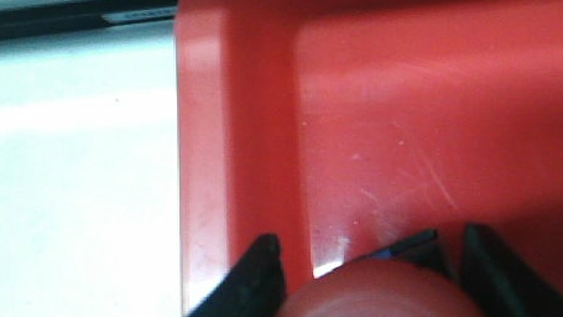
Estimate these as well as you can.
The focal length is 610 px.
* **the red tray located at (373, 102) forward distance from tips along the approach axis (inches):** 2.7
